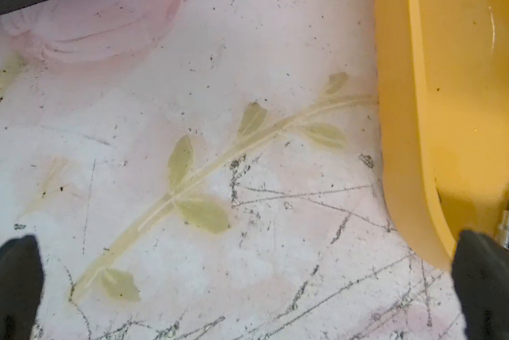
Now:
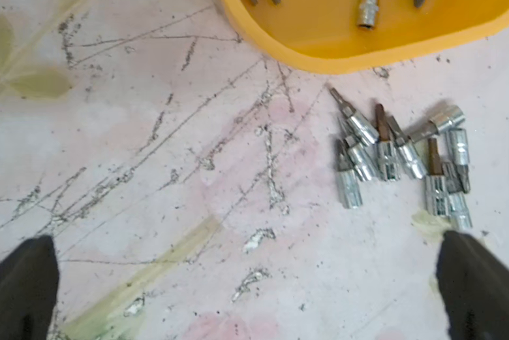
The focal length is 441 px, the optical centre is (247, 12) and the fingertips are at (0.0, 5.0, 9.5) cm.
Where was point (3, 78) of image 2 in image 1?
[174, 198]
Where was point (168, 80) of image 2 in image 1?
[317, 250]
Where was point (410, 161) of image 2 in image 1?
out of view
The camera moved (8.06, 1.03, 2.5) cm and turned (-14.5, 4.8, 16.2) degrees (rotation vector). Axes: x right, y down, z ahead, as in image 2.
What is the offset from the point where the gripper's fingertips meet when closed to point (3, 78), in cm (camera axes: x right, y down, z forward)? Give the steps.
In image 1: (174, 198)
Lens distortion: small
With the camera's turn undone = (174, 198) rotated by (14.5, -4.8, -16.2) degrees = (179, 96)
Shift in x = 179 − 3 = 176 px
Pixels from centre = 179 − 247 = -68 px
Depth = (focal length × move right − pixels from centre × move ahead) ÷ shift = (441 × 8.06 − (-68) × 2.5) ÷ 176 = (3554.46 − (-170)) ÷ 176 = 3724.46 ÷ 176 = 21.2 cm
Right of the camera ≈ -11.8 cm
Down from the camera ≈ 3.0 cm
From the fingertips = (right, down, depth) − fingertips = (-11.8, 3.0, 21.2) − (0.0, 5.0, 9.5) = (-11.8, -2.0, 11.7) cm
If I closed now, would that point be between the fingertips? no
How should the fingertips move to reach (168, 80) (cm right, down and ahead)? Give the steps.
In image 1: (317, 250)
Lens distortion: small
With the camera's turn undone = (317, 250) rotated by (14.5, -4.8, -16.2) degrees = (318, 100)
Shift in x = 318 − 168 = 150 px
Pixels from centre = 318 − 247 = 71 px
Depth = (focal length × move right − pixels from centre × move ahead) ÷ shift = (441 × 8.06 − 71 × 2.5) ÷ 150 = (3554.46 − 177.5) ÷ 150 = 3376.96 ÷ 150 = 22.5 cm
Right of the camera ≈ -4.0 cm
Down from the camera ≈ 3.3 cm
From the fingertips = (right, down, depth) − fingertips = (-4.0, 3.3, 22.5) − (0.0, 5.0, 9.5) = (-4.0, -1.7, 13.0) cm
If I closed now, would that point be between the fingertips? no
